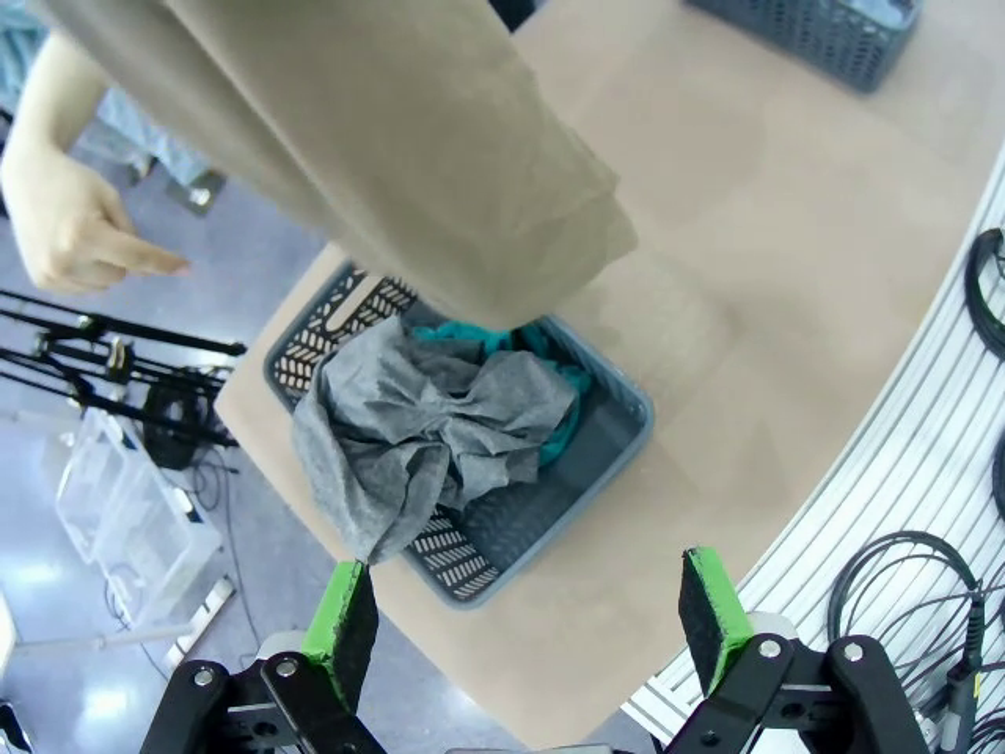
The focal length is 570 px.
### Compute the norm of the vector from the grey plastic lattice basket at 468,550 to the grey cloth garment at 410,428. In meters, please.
About 0.155 m, straight-line.

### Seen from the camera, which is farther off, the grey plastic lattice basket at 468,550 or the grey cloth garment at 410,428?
The farther one is the grey plastic lattice basket.

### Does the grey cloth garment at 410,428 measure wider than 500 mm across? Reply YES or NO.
NO

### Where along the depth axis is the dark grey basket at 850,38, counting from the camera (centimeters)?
Estimated at 44.3 cm.

